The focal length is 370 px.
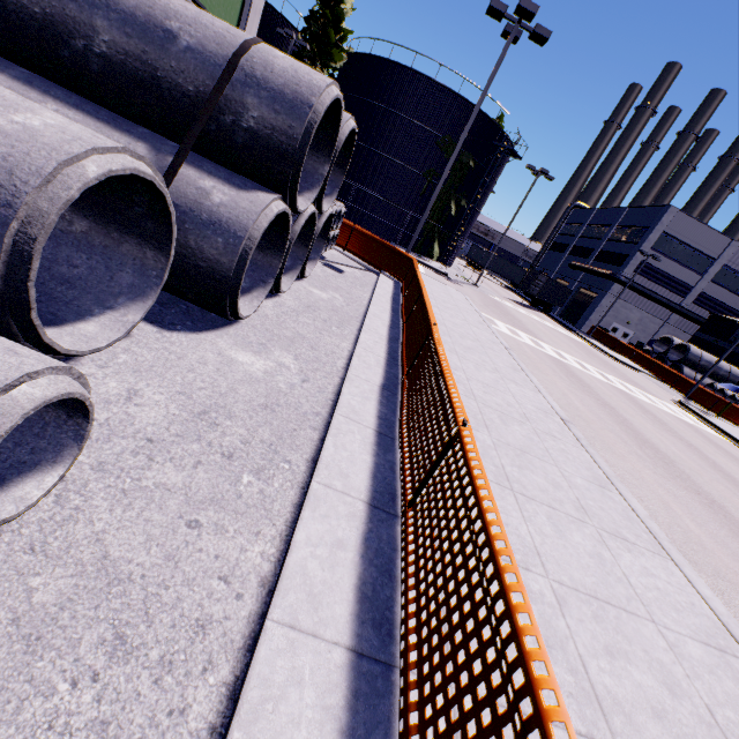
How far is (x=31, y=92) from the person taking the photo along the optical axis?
4.67m

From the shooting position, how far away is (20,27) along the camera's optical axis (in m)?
4.90

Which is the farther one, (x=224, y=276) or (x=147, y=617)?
(x=224, y=276)

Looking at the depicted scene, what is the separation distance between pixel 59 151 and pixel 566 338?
104 feet

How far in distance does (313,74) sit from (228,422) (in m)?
5.03

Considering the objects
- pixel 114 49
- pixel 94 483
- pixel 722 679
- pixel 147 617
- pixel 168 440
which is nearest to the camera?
pixel 147 617

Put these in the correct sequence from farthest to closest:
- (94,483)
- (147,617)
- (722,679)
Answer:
(722,679)
(94,483)
(147,617)

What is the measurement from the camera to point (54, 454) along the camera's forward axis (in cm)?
249

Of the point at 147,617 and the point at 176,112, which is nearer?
the point at 147,617

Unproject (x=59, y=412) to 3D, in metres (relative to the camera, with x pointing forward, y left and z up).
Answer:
(2.49, 2.09, -0.29)

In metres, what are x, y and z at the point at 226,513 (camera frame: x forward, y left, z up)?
(2.87, 1.11, -1.12)

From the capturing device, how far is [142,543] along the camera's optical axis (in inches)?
95.1

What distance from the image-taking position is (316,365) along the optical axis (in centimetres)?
575

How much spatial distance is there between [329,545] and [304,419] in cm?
177

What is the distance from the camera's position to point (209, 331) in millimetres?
5188

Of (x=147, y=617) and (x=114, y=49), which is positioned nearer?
(x=147, y=617)

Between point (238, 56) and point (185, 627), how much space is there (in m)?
6.41

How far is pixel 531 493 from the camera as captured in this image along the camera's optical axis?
16.1ft

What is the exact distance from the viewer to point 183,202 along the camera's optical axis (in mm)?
4723

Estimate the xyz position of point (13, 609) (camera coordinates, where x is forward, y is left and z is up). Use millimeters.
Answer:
(1879, 1811, -1218)

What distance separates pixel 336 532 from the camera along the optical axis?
2979 millimetres

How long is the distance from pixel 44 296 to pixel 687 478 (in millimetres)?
13833

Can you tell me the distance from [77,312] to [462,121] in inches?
1348
